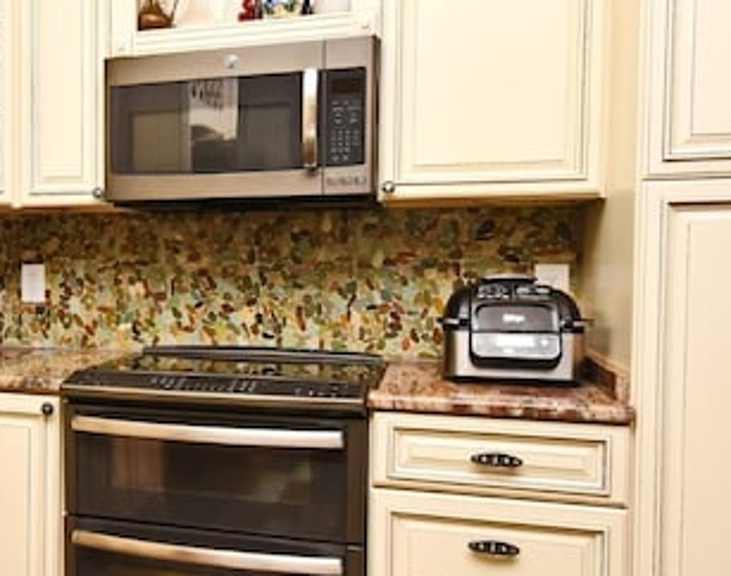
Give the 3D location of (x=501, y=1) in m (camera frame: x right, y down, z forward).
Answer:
(0.32, -0.70, 1.84)

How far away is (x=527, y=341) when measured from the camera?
1.79 metres

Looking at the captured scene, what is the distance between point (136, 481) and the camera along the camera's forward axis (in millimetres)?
1713

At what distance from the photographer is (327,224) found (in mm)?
2261

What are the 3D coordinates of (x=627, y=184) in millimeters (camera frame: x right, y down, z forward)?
(556, -222, 1635)

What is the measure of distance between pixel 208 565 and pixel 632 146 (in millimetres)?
1327

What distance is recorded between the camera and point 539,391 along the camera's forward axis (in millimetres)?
1747

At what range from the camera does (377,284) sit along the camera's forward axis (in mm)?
2235

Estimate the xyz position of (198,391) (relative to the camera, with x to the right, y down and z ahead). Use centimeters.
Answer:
(-40, 24, 166)

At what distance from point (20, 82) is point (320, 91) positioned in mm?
917

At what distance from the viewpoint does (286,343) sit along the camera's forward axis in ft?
7.45

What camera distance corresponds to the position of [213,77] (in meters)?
1.88

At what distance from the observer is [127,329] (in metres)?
2.35

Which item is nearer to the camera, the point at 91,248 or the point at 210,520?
the point at 210,520

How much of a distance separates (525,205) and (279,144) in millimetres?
750

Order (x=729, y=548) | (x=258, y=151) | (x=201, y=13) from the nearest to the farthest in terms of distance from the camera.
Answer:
1. (x=729, y=548)
2. (x=258, y=151)
3. (x=201, y=13)

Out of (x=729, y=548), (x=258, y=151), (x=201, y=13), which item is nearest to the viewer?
(x=729, y=548)

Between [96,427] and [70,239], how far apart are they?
0.91 meters

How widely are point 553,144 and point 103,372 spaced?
1.26 meters

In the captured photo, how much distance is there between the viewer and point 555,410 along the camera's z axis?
158 cm

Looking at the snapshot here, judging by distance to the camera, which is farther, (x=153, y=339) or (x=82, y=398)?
(x=153, y=339)

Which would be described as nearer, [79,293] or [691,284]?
[691,284]

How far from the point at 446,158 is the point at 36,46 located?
122 cm
